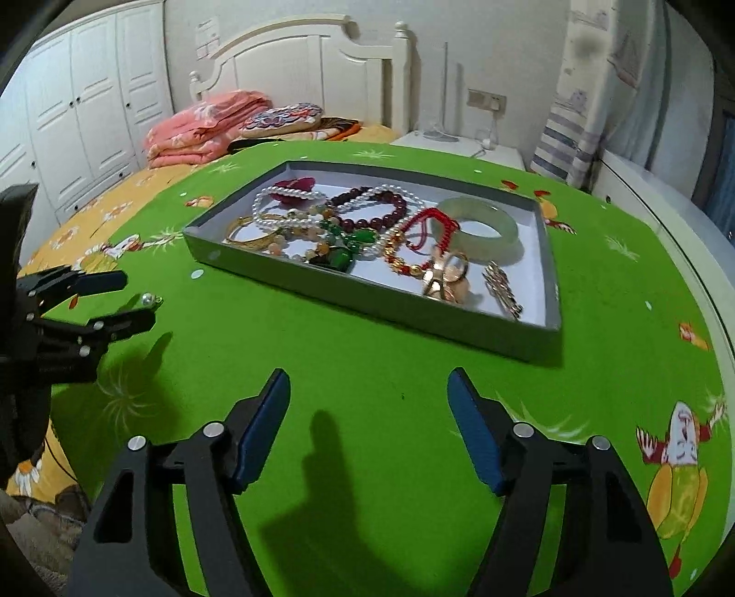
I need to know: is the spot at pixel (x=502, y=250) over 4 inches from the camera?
yes
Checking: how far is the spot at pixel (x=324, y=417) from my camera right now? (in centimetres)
13.3 centimetres
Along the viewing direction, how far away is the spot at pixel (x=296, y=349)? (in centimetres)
16.2 centimetres
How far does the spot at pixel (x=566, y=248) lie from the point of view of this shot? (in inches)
9.0 inches
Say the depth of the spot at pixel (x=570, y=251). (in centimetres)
22.5 centimetres
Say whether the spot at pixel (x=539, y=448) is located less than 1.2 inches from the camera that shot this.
no
